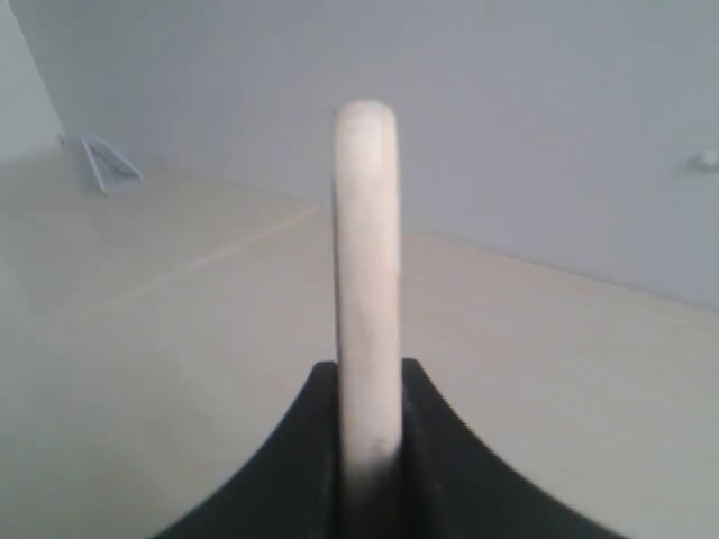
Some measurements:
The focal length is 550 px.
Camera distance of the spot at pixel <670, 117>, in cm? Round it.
42
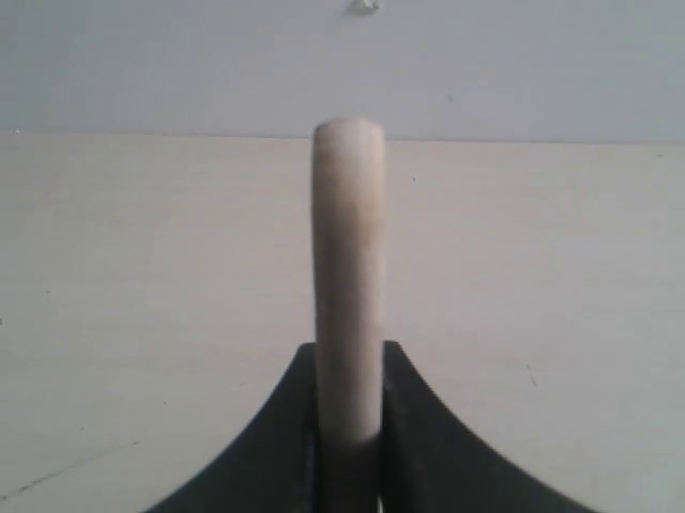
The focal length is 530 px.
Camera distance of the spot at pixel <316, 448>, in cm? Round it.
9
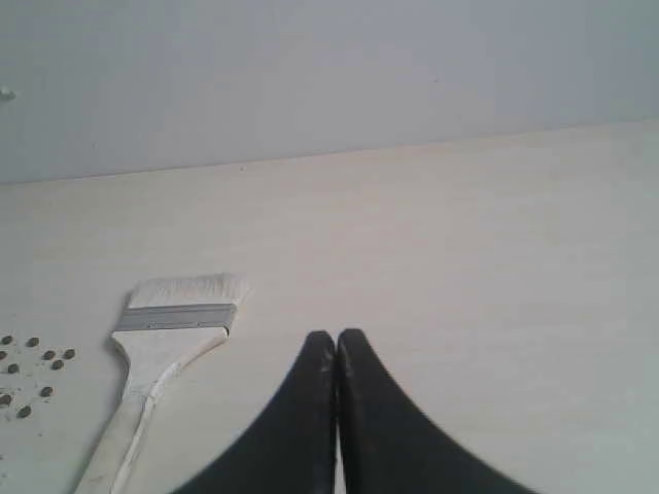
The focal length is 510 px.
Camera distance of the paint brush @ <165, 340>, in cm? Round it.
40
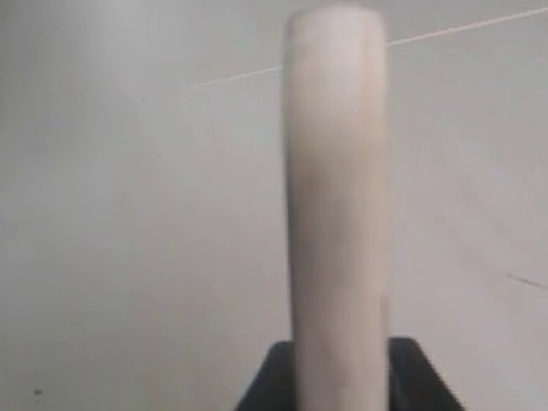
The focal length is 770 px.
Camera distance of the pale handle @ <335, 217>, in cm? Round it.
8
